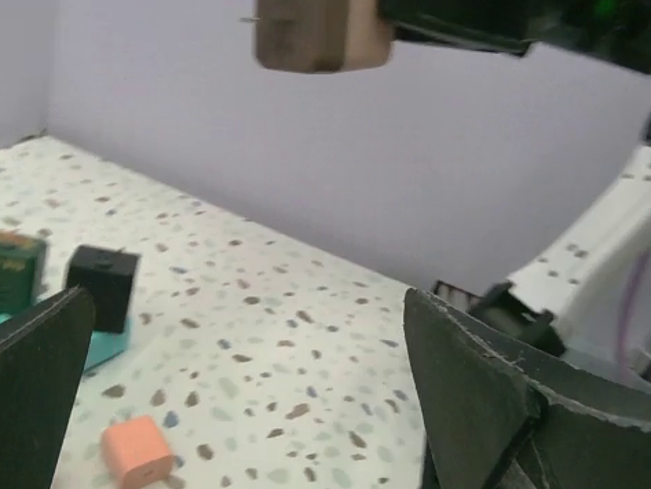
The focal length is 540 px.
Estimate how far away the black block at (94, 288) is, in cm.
45.8
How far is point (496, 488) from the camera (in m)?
0.090
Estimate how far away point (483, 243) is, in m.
0.787
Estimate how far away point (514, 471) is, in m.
0.083
